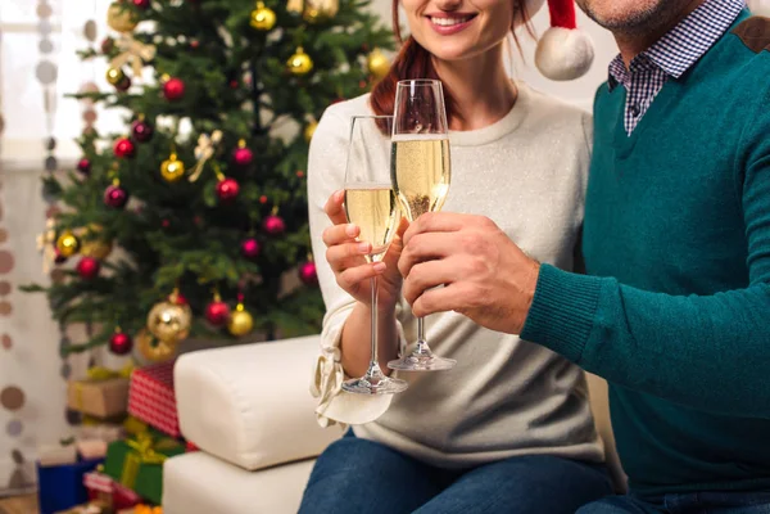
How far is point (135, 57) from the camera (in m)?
2.838
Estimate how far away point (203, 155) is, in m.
2.686
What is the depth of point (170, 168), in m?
2.678
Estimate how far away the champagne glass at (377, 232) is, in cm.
108.6
